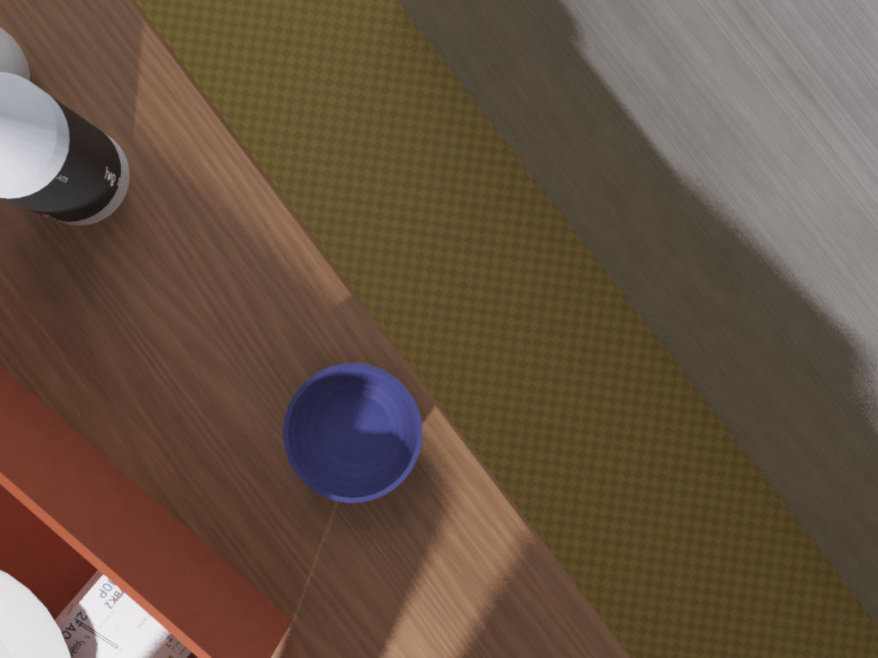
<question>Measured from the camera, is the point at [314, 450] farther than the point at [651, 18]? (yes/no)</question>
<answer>no</answer>
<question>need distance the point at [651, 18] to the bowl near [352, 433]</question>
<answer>37.0 cm</answer>
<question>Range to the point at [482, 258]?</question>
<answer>126.9 cm</answer>
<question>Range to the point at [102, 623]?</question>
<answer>50.1 cm</answer>
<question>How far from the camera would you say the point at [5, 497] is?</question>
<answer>54.4 cm</answer>
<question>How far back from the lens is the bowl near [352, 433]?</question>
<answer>54.4 cm</answer>
